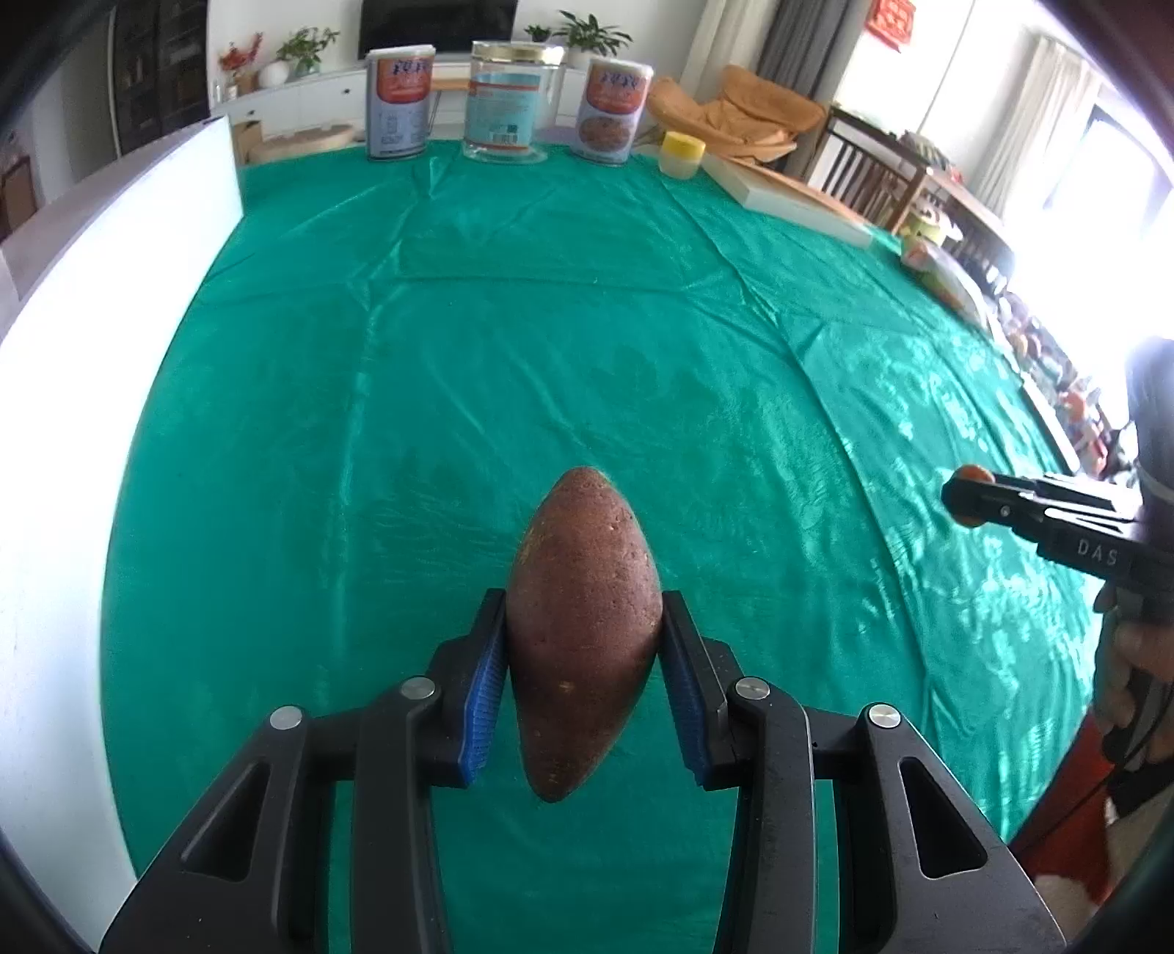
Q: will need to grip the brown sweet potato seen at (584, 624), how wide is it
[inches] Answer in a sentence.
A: The brown sweet potato seen at (584, 624) is approximately 1.4in in width.
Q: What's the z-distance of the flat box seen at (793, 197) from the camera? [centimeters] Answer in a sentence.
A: The camera is separated from the flat box seen at (793, 197) by 40.0cm.
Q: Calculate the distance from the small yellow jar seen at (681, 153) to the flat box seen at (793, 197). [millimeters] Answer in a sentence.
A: The real-world distance between the small yellow jar seen at (681, 153) and the flat box seen at (793, 197) is approximately 140mm.
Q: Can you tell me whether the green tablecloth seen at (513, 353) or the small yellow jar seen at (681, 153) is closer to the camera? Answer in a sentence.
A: For the green tablecloth seen at (513, 353) versus the small yellow jar seen at (681, 153), closer to the camera is the green tablecloth.
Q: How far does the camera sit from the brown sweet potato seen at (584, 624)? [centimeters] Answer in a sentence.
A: The range from the camera to the brown sweet potato seen at (584, 624) is 9.2cm.
